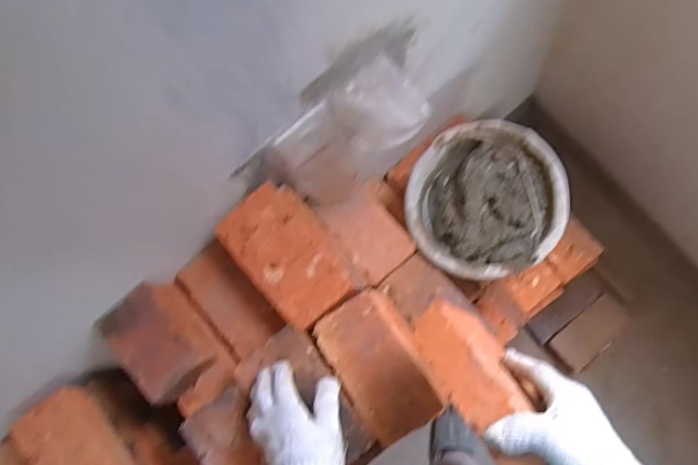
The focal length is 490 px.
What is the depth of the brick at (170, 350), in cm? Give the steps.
Edges: (123, 297), (195, 383)
Actual size ~ 15.7 cm
Apparent size = sqrt((195 - 123)**2 + (383 - 297)**2) = 112 px
Distance from the camera = focal length * actual size / apparent size = 490 * 15.7 / 112 = 68.7 cm
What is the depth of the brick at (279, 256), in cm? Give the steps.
Edges: (243, 199), (333, 309)
Actual size ~ 19.8 cm
Apparent size = sqrt((333 - 243)**2 + (309 - 199)**2) = 142 px
Distance from the camera = focal length * actual size / apparent size = 490 * 19.8 / 142 = 68.3 cm
